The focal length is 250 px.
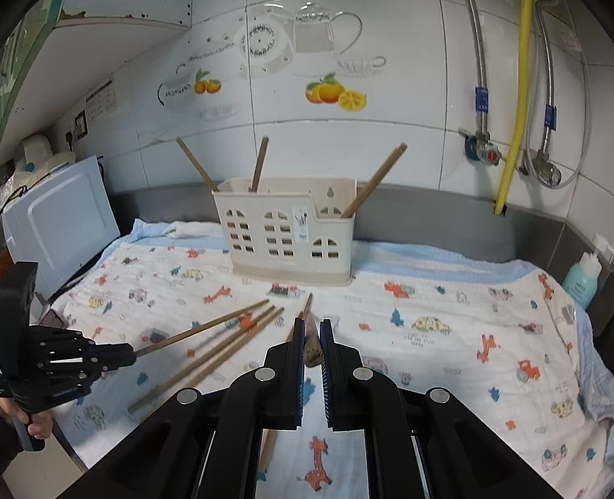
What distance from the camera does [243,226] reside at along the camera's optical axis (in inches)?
13.48

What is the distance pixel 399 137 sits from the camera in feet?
1.193

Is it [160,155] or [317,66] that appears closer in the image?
[317,66]

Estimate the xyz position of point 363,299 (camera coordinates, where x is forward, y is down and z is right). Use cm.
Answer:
(33.7, 6.9, 7.8)

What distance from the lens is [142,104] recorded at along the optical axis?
0.422 metres

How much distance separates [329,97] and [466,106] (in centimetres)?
22.9

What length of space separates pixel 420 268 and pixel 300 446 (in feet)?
1.066

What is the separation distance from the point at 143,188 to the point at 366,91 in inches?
22.44

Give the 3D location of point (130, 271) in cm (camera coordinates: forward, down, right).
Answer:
(42.3, 4.0, -36.4)

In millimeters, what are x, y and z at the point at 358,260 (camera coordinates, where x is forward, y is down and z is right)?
(412, 18, 86)

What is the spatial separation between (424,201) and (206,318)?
38.6cm

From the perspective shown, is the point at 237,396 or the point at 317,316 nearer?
the point at 237,396

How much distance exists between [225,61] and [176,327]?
46.0 cm

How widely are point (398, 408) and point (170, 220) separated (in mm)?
620

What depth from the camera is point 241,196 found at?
31.3 cm

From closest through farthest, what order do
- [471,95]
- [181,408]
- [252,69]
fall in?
[181,408] < [471,95] < [252,69]

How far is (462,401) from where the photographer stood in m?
0.188

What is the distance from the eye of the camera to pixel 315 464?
0.519 ft

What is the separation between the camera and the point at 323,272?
356 mm

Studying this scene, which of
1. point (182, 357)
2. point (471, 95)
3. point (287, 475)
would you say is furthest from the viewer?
point (471, 95)

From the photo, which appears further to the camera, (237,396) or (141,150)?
(141,150)

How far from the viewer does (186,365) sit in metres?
0.252

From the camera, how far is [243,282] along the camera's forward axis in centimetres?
38.1
